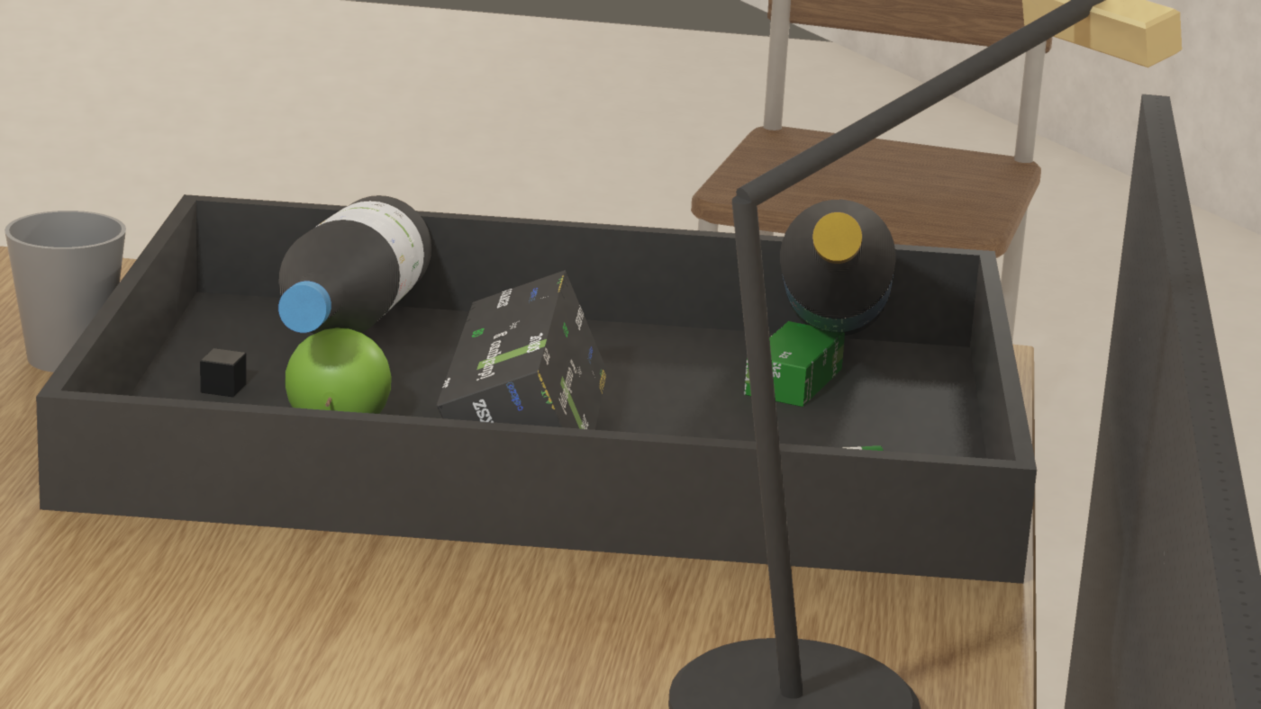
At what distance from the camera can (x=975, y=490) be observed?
5.167ft

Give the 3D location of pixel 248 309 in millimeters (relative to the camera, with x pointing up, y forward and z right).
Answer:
(33, 1950, -281)

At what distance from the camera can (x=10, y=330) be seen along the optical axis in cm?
189.5

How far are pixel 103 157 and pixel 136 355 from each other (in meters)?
3.485

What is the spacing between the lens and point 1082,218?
515.4cm

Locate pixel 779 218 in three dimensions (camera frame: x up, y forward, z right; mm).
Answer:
(186, 3609, 203)

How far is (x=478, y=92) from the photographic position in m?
5.764

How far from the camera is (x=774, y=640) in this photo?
1470mm

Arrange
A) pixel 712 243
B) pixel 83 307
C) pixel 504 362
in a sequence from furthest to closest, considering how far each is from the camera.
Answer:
pixel 712 243, pixel 83 307, pixel 504 362

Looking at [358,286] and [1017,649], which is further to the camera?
[358,286]

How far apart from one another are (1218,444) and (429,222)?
2.599 feet

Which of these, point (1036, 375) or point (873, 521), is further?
point (1036, 375)

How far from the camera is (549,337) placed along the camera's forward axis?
1.664 metres

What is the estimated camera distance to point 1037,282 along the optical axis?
15.716ft

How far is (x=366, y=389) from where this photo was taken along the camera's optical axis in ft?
5.622

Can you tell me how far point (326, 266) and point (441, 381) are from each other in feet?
0.528

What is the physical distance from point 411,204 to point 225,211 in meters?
3.070
